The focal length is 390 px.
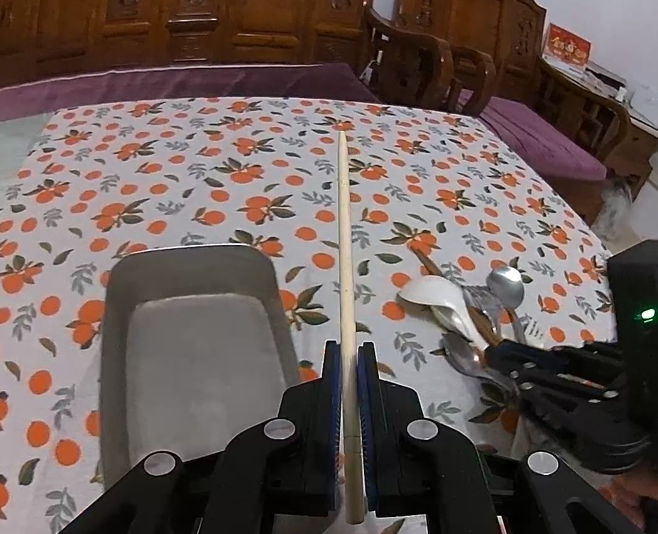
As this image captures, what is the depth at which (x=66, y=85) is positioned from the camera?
0.856 metres

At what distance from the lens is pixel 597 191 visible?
1.087 metres

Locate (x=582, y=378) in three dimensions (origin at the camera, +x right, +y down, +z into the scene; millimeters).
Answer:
(173, 79, 217)

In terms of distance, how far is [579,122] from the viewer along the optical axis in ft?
3.871

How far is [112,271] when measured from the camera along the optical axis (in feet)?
0.792

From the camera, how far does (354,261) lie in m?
0.372

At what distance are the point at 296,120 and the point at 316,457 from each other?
0.574 meters

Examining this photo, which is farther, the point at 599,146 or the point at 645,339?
the point at 599,146

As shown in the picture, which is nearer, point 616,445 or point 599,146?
point 616,445

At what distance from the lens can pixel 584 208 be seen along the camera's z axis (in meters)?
1.130

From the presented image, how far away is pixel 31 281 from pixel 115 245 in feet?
0.305

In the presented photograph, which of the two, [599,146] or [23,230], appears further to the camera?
[599,146]

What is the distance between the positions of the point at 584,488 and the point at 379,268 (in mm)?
320

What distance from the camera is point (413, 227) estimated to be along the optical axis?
0.428m

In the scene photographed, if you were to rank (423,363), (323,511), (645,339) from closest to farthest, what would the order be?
(323,511) < (645,339) < (423,363)

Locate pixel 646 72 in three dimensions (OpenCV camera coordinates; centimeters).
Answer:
(160.1, -98.8, 127.5)

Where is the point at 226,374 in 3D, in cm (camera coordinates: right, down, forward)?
(-7.4, 7.7, 26.3)

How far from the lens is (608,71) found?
1355mm

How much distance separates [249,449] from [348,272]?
0.302ft

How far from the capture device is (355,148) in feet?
1.780

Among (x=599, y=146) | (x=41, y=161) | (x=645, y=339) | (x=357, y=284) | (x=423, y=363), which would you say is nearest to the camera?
(x=645, y=339)

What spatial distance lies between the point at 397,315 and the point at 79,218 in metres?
0.339

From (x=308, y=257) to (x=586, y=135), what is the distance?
53.38 inches
